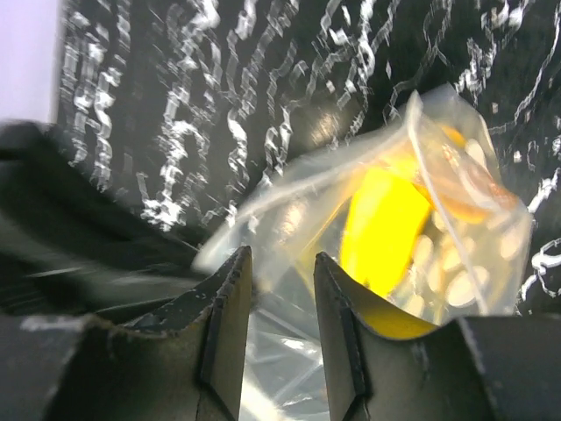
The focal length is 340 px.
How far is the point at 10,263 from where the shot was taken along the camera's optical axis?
0.363 ft

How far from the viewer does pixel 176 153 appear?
1.484 ft

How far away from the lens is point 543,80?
0.289 metres

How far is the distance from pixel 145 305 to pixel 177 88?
35.3 centimetres

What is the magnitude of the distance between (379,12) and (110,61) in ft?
1.159

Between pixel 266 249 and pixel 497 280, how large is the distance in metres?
0.250

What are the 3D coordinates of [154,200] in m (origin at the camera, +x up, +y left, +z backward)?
(0.020, 0.183, -0.486)

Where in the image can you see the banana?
(381, 232)

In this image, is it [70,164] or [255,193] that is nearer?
[70,164]

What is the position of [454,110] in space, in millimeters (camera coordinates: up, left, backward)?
(97, -160, -319)

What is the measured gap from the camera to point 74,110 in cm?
50.7

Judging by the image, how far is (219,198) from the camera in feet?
1.450

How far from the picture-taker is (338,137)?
0.366m

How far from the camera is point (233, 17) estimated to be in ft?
1.250

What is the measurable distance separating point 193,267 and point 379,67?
282 millimetres

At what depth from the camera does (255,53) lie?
1.248 ft

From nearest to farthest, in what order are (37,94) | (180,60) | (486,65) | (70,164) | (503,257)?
(70,164) < (486,65) < (503,257) < (180,60) < (37,94)

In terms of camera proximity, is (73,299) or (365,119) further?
(365,119)
